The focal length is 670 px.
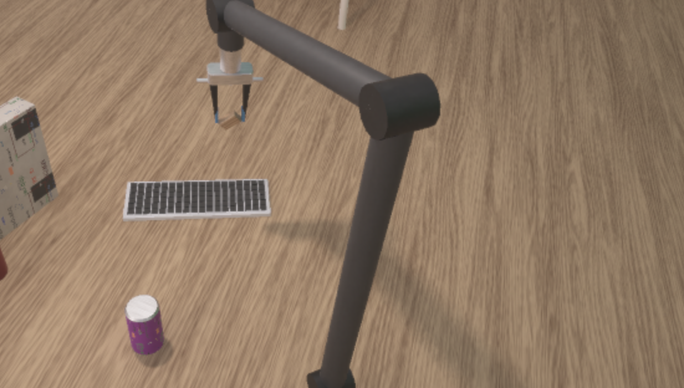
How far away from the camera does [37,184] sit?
1591mm

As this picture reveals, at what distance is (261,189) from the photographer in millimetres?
1740

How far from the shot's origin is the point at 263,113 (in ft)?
6.565

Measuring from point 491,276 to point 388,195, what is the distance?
85.7 centimetres

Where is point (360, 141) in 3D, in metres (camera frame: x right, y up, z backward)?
(0.053, 0.155, -1.952)

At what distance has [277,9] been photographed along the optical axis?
2.472 metres

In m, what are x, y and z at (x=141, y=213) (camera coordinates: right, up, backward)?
(-0.491, -0.047, -1.635)

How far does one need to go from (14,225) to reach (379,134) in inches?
45.92

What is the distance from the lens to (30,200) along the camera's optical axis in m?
1.590

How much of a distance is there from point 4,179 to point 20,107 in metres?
0.166

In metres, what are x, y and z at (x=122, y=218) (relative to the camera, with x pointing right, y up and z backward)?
(-0.538, -0.059, -1.640)

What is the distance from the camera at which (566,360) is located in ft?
4.806

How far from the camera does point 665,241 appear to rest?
176.9 cm

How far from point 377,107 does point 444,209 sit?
1.071m

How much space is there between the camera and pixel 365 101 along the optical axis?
762 millimetres

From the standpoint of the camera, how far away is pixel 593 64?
241.2cm
